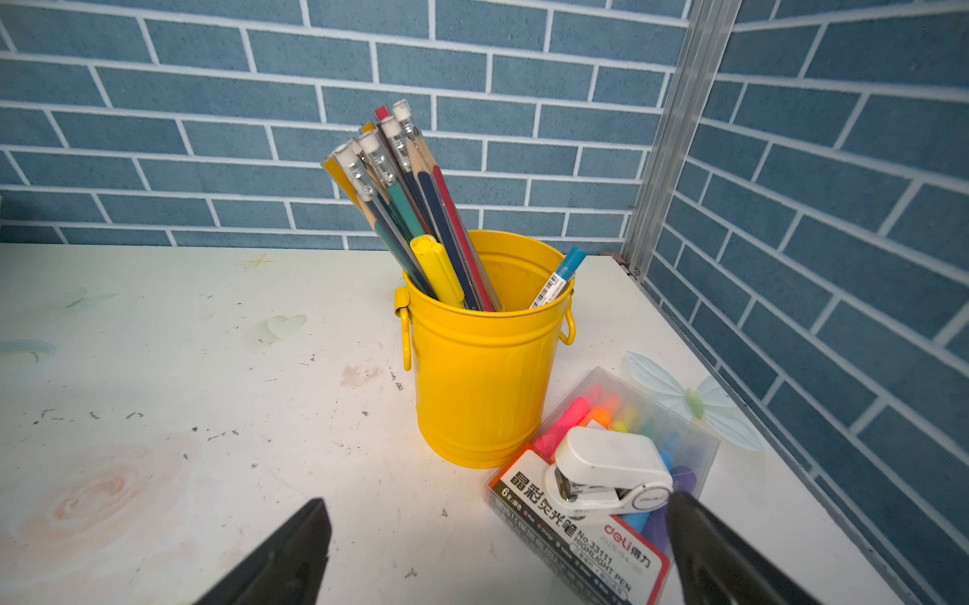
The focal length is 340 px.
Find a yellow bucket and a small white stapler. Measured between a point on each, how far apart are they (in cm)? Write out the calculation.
Yellow bucket: pixel (482, 356), depth ≈ 16.8 cm
Small white stapler: pixel (607, 475), depth ≈ 17.0 cm
Difference across the image ≈ 8.3 cm
Depth difference = 17.0 - 16.8 = 0.2 cm
Distance = sqrt(difference across the image^2 + depth difference^2) = sqrt(8.3^2 + 0.2^2) = 8.3 cm
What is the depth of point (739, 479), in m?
0.233
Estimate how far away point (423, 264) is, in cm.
15.7
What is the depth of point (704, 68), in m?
0.382
